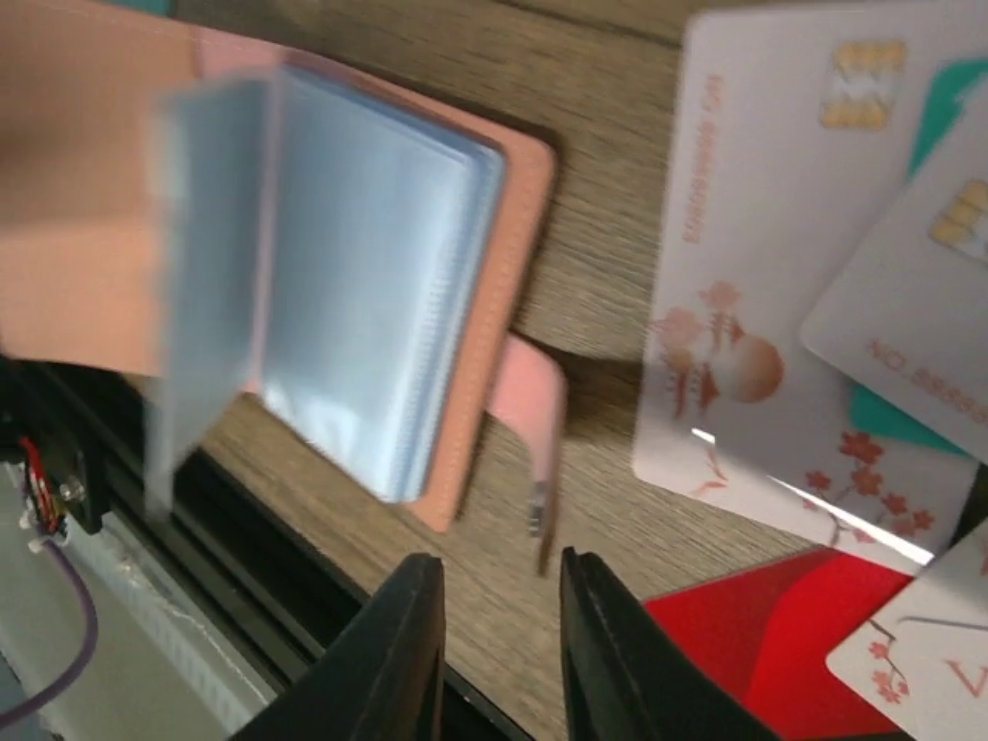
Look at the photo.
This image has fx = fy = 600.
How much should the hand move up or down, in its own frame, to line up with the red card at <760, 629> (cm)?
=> down by 2.7 centimetres
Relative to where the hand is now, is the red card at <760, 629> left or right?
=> right
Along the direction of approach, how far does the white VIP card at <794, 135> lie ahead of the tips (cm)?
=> 2.8 centimetres
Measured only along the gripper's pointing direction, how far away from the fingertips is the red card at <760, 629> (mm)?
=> 16 millimetres
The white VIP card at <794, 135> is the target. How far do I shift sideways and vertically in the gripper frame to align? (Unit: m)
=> right by 0.045 metres, up by 0.065 metres
